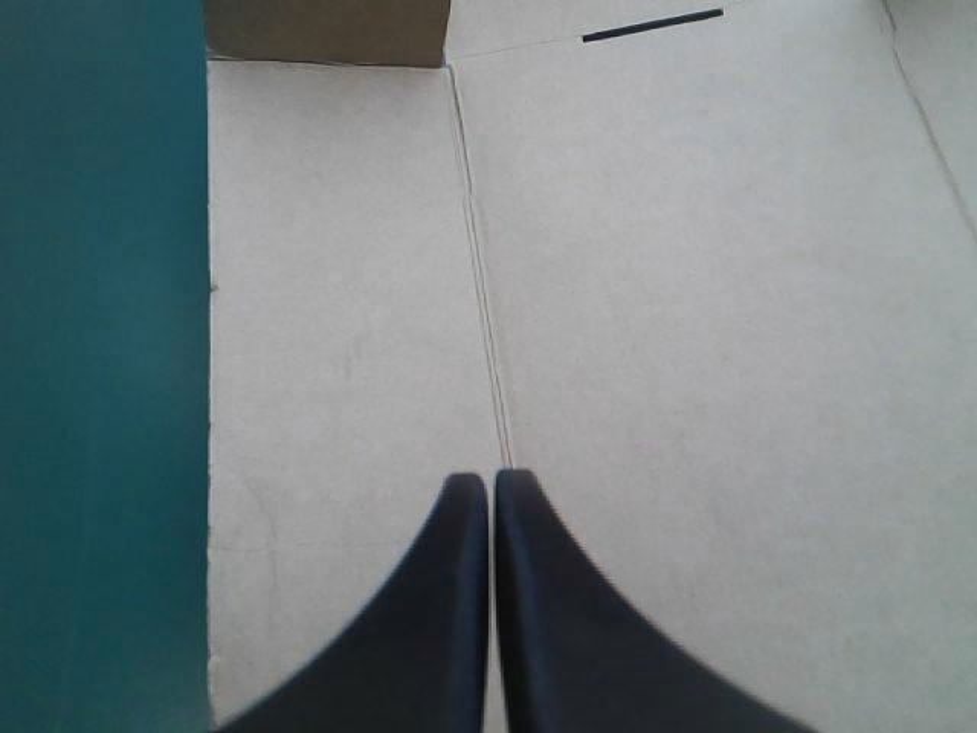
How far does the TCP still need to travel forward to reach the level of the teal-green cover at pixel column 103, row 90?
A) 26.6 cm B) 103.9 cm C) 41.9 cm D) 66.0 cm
A
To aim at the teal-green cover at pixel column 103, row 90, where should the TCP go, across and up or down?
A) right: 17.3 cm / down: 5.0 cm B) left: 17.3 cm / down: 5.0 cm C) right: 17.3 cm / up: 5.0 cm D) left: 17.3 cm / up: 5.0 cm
D
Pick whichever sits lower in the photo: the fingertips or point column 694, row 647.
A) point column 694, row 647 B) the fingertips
A
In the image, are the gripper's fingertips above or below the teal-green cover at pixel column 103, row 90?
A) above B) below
B
